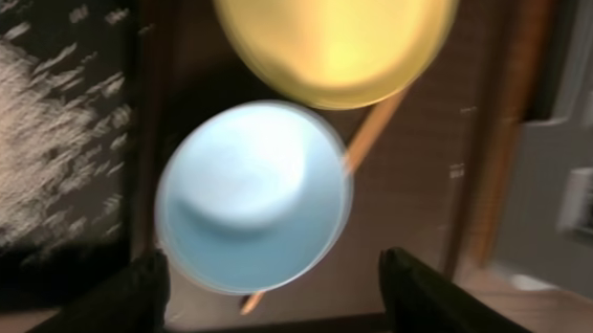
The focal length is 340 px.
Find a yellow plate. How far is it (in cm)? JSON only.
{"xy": [335, 20], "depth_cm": 25.3}
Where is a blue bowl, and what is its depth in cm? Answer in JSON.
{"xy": [254, 198], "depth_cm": 25.3}
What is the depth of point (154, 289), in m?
0.090
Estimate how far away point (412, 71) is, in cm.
26.2
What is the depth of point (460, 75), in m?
0.306
